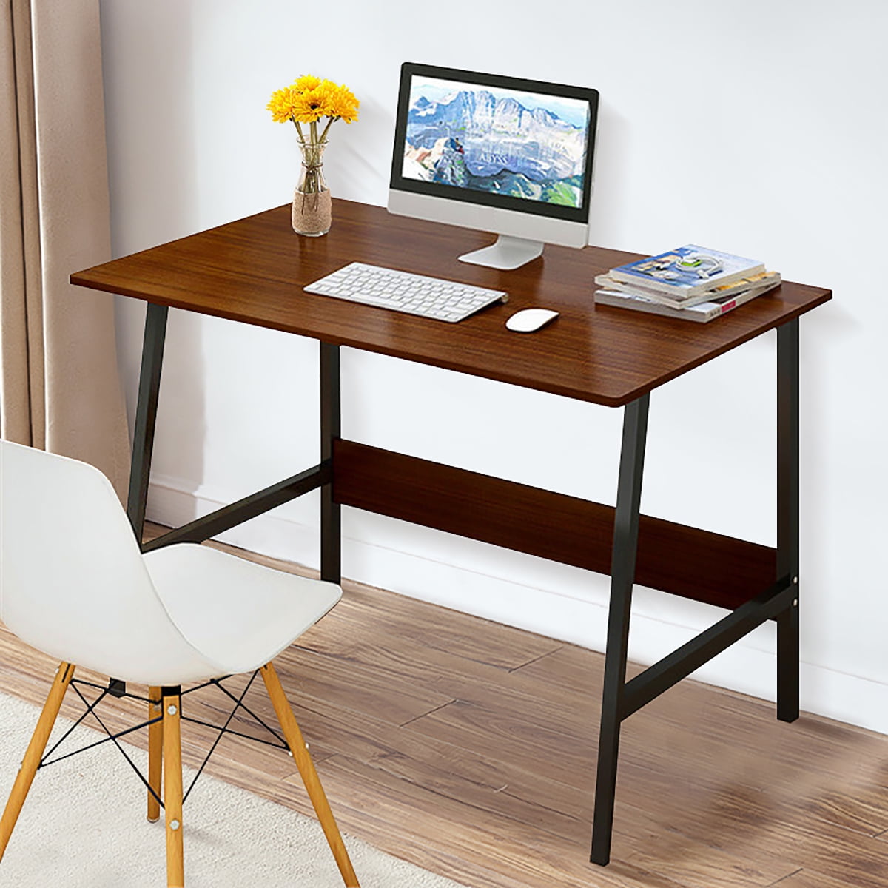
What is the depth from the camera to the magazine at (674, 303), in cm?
228.3
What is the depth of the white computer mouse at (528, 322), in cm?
220.5
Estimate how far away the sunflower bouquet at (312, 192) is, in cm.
260.9
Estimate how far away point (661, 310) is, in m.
2.266
